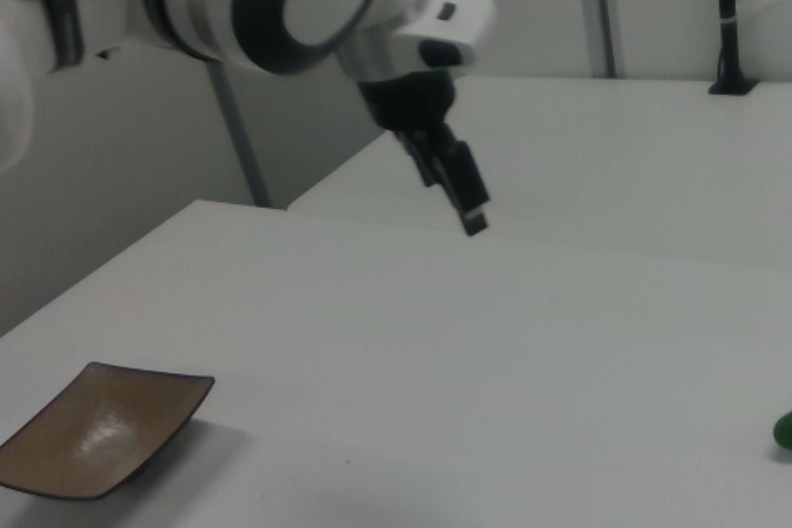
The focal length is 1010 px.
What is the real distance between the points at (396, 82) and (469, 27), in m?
0.080
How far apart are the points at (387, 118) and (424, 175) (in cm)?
13.5
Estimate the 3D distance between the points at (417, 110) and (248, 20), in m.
0.184
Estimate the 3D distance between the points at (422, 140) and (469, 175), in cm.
5.0
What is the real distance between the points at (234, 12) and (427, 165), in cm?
23.7
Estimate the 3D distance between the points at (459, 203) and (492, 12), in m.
0.155
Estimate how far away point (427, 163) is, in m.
0.847
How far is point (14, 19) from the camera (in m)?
0.615
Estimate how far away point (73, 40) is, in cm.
67.1
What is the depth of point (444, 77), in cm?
81.1
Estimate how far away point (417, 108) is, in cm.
80.5
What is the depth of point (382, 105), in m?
0.804
